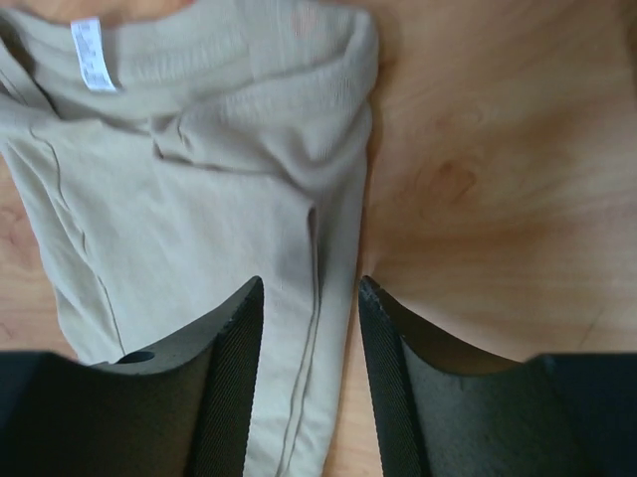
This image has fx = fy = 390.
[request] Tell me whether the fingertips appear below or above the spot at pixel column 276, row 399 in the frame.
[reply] Above.
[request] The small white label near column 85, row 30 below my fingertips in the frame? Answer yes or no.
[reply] No.
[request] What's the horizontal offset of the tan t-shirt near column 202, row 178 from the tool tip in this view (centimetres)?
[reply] Left by 4.5 centimetres.
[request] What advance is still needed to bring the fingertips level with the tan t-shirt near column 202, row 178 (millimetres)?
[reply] Approximately 41 millimetres.
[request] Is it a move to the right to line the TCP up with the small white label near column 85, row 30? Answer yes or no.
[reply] No.
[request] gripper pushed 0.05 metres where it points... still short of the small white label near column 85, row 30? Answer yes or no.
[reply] Yes.
